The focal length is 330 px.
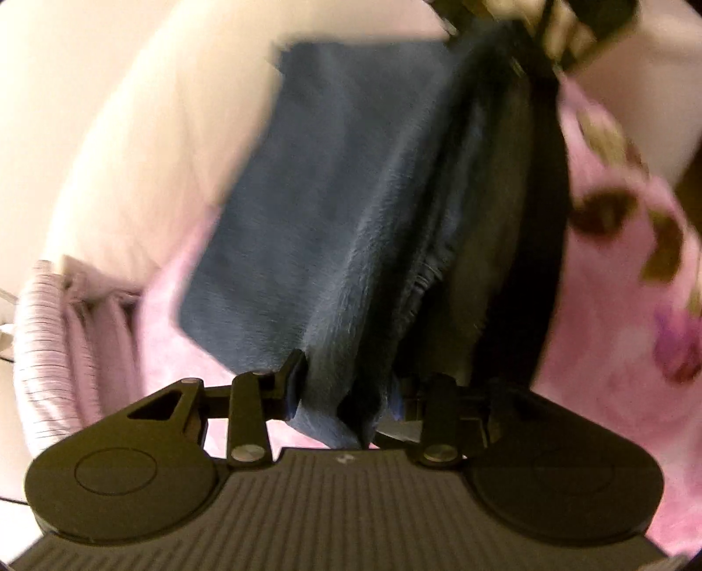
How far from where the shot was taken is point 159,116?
42.1cm

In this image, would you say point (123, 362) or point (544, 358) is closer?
point (544, 358)

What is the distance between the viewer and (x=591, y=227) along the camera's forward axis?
208 mm

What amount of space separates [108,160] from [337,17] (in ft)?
1.573

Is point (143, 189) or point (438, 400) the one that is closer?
point (438, 400)

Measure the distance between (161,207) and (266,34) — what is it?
386 millimetres

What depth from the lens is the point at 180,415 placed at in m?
0.072

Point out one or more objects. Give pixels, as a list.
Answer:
- lilac striped garment (48, 343)
- dark blue fleece garment (351, 197)

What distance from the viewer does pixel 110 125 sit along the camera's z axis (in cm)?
42.2

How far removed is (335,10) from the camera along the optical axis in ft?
1.114

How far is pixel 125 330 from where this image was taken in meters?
0.548

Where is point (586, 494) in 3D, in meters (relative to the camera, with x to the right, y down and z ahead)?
(0.046, 0.039, 0.041)

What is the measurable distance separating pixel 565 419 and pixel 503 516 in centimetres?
3.6

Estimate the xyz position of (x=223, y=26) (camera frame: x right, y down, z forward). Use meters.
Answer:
(-0.189, -0.391, 0.337)

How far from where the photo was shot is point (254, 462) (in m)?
0.059

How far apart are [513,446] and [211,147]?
1.909 feet

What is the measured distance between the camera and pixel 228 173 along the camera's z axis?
541mm

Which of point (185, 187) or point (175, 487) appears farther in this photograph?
point (185, 187)
